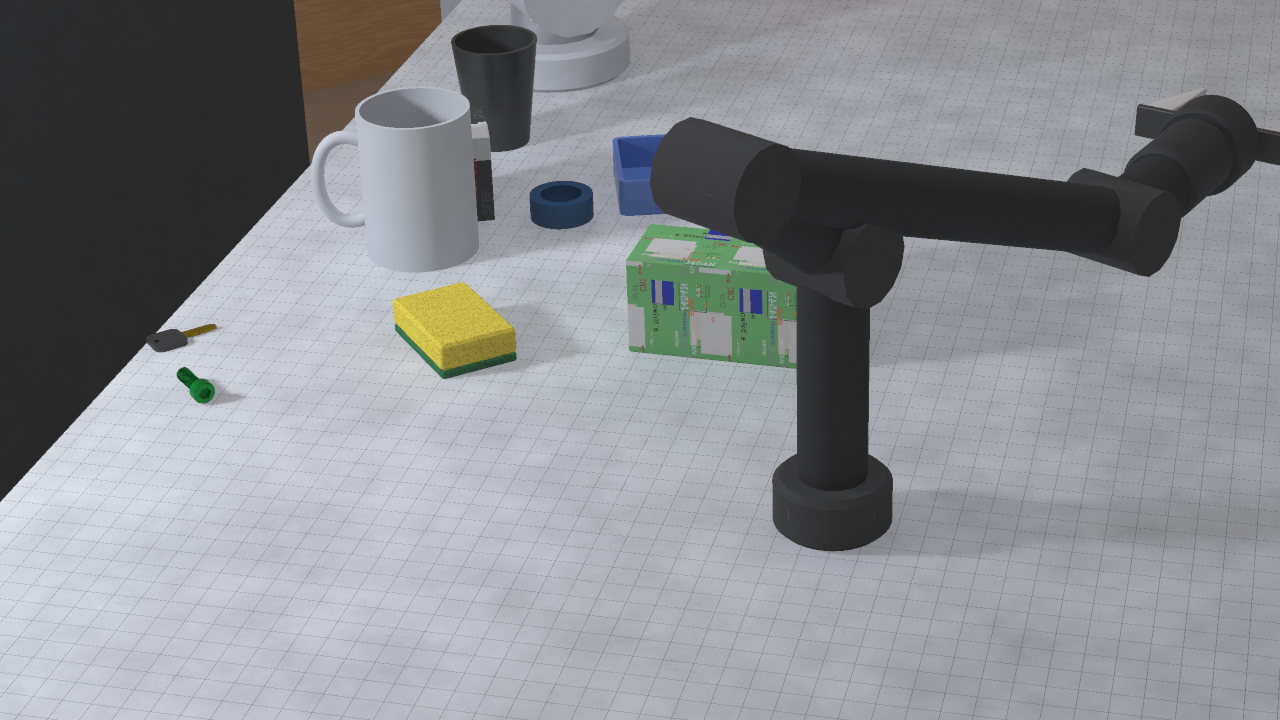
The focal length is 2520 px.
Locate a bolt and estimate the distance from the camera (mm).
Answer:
[196, 386], 1686 mm

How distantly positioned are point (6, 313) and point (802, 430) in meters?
0.95

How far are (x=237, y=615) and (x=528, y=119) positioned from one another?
0.71 meters

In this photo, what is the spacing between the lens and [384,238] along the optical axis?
6.104 feet

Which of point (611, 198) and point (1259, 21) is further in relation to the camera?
point (1259, 21)

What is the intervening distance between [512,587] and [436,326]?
0.987 ft

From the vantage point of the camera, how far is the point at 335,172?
2036 mm

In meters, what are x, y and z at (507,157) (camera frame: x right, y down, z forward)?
(-0.108, -0.165, 2.052)

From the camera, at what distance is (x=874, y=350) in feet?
5.68

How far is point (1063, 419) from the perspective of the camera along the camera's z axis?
5.371 ft

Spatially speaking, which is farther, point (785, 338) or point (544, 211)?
point (544, 211)

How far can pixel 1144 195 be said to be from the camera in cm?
155.5

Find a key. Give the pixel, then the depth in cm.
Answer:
(175, 338), 177.3 cm

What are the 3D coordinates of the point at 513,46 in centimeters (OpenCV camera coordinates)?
(-10.4, -25.8, 207.5)

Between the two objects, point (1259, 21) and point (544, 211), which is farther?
point (1259, 21)

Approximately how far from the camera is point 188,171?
252.8cm

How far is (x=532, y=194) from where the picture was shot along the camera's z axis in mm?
1938

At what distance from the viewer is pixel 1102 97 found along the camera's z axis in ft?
6.98

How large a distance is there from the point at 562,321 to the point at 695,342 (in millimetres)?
113
